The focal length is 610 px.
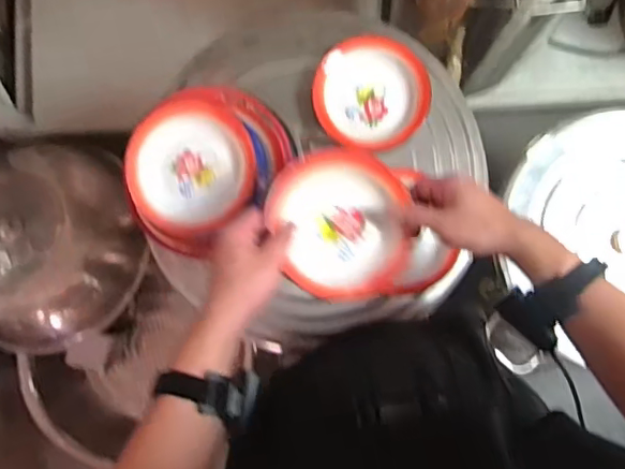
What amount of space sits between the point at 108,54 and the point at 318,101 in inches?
39.95

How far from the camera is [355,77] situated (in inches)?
31.87

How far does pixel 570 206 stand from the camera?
105.2 centimetres

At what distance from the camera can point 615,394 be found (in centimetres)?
50.6

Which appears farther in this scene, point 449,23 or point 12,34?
point 12,34

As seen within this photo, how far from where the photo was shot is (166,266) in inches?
33.43

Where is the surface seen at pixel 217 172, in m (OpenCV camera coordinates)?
(-0.114, -0.075, 0.733)

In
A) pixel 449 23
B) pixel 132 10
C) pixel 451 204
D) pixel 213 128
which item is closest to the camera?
pixel 451 204

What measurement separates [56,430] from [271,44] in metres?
1.160

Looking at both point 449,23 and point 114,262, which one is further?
point 114,262

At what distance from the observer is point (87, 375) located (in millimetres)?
1579

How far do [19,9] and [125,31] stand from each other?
10.46 inches

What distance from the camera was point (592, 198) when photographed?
105.5 cm

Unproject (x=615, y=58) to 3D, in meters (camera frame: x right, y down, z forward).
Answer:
(0.771, -0.447, 1.498)

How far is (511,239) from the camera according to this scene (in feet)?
1.831

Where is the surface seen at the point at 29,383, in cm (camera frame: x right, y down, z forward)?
(-67.3, 35.5, 148.7)

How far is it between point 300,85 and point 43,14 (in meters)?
1.068

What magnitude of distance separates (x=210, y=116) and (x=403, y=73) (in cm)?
26.5

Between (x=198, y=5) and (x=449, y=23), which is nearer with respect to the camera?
(x=449, y=23)

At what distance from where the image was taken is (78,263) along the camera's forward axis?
1.447m

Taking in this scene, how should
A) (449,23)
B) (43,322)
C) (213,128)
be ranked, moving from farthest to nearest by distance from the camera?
1. (43,322)
2. (449,23)
3. (213,128)

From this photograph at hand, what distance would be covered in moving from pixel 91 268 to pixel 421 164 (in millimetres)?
956

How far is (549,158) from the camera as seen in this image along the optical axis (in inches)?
42.45
